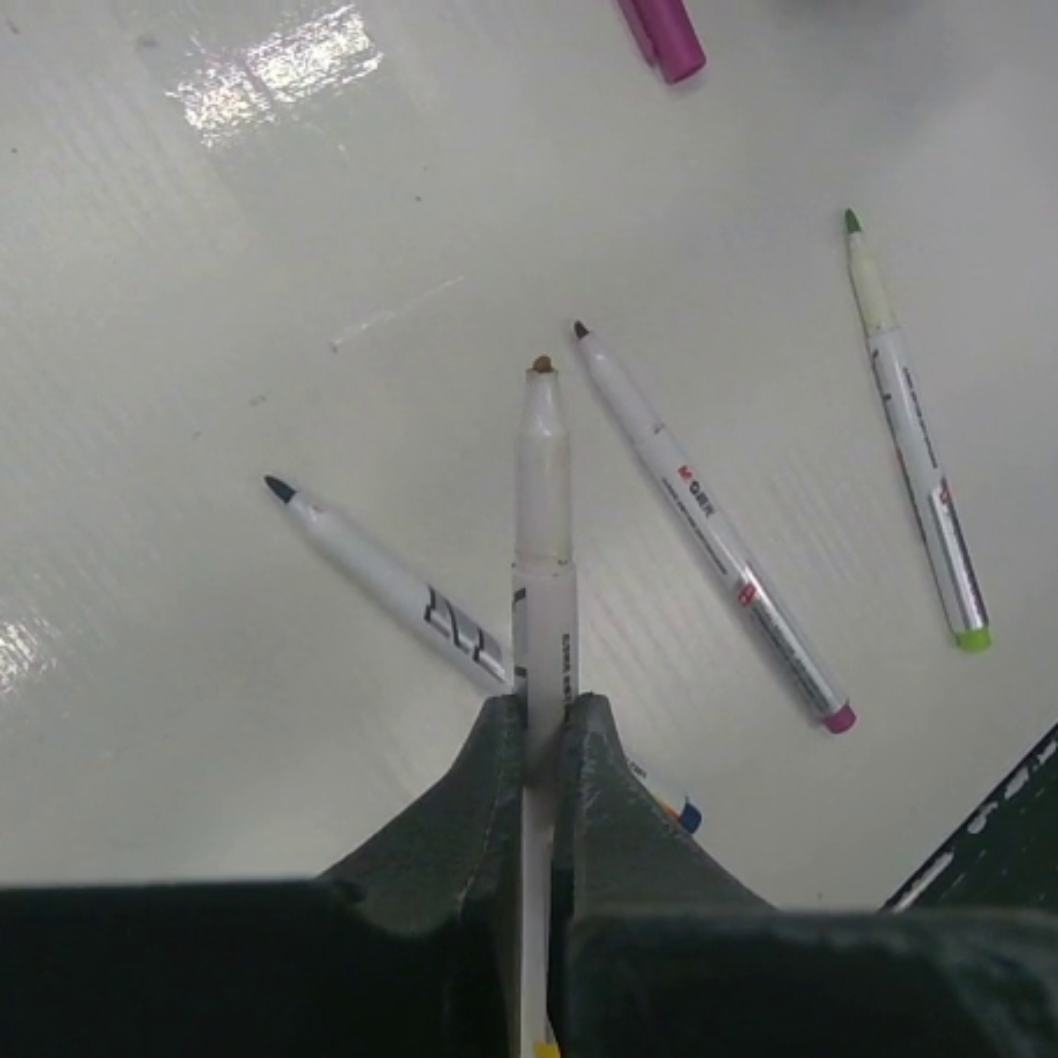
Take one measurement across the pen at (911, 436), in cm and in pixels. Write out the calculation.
Real size ~ 13.4 cm
Edges: (845, 218), (978, 652)
Size in pixels = sqrt((978 - 845)**2 + (652 - 218)**2) = 454 px
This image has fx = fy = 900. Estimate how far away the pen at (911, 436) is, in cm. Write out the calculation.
Distance = focal length * real size / size in pixels = 900 * 13.4 / 454 = 26.6 cm
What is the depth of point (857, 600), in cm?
26.0
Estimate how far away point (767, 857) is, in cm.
24.8
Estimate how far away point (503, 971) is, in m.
0.075
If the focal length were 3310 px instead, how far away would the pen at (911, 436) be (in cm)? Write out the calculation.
Distance = focal length * real size / size in pixels = 3310 * 13.4 / 454 = 97.7 cm
